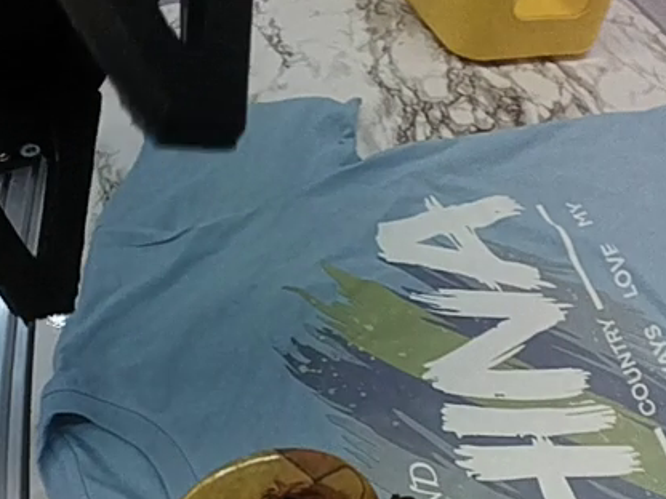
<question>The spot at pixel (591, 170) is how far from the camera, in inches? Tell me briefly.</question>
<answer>Seen from the camera, the spot at pixel (591, 170) lies at a depth of 16.9 inches.</answer>
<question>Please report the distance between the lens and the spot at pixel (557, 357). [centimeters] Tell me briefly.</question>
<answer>From the lens, the spot at pixel (557, 357) is about 33.4 centimeters away.</answer>
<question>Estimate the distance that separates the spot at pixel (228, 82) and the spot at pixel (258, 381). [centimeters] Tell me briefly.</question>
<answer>distance from the spot at pixel (228, 82) to the spot at pixel (258, 381) is roughly 26.6 centimeters</answer>
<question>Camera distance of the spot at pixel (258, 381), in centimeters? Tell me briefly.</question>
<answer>In this image, the depth of the spot at pixel (258, 381) is roughly 32.1 centimeters.</answer>
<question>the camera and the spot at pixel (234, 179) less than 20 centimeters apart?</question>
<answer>Nope</answer>
